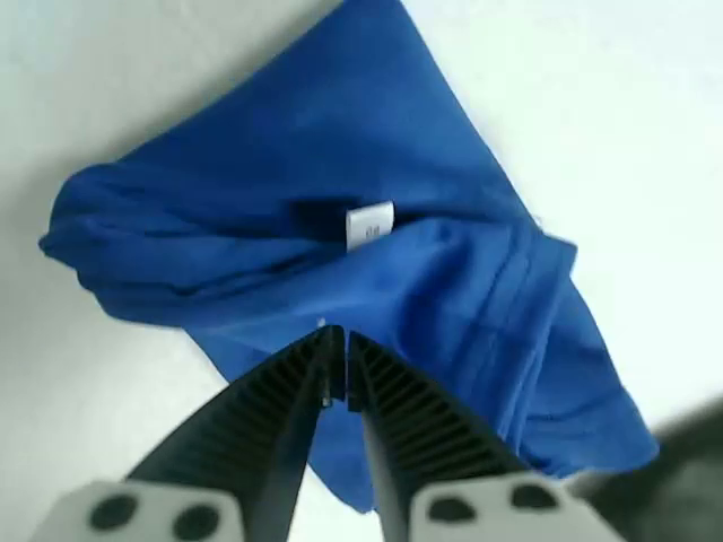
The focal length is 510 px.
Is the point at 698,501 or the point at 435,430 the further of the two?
the point at 698,501

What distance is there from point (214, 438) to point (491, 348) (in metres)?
0.13

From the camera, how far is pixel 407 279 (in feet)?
0.61

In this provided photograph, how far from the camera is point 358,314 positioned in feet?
0.61

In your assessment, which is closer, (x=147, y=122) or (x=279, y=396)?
(x=279, y=396)

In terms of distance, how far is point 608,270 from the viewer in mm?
204

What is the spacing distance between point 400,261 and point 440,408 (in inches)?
3.46

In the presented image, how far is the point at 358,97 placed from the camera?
0.572 ft

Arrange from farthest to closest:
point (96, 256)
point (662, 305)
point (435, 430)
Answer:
point (662, 305)
point (96, 256)
point (435, 430)

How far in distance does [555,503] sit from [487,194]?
13.1 cm

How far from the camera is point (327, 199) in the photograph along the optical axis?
17.8 cm

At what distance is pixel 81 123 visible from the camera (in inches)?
6.73

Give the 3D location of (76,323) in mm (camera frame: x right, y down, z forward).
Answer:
(-98, 21, 181)

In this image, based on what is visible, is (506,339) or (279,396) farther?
(506,339)

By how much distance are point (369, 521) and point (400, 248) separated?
11.4 centimetres

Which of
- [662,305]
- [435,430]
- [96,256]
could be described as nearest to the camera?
[435,430]

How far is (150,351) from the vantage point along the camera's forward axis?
0.19 m

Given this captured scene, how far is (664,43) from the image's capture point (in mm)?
191

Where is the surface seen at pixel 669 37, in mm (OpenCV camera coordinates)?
(117, -84, 191)

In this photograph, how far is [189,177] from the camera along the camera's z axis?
17.3 cm

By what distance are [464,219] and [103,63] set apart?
133 millimetres

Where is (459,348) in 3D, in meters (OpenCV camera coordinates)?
(0.039, 0.032, 0.195)
